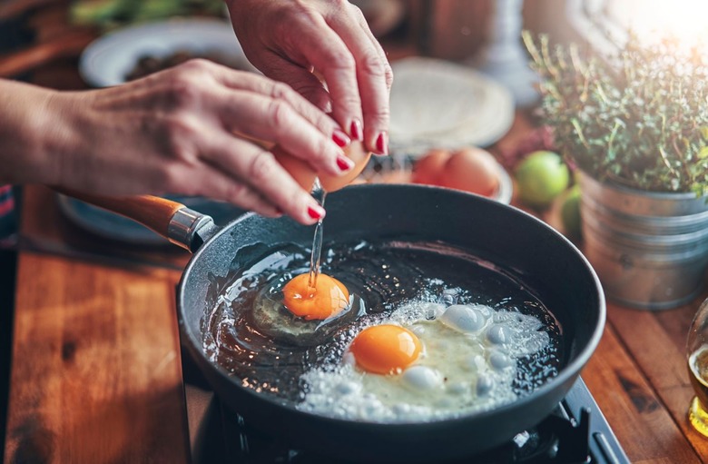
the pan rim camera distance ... 64 cm
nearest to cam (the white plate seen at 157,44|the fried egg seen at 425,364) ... the fried egg
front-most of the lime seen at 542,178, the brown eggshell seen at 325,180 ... the brown eggshell
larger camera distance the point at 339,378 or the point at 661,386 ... the point at 661,386
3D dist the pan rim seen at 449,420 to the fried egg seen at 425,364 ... 10 cm
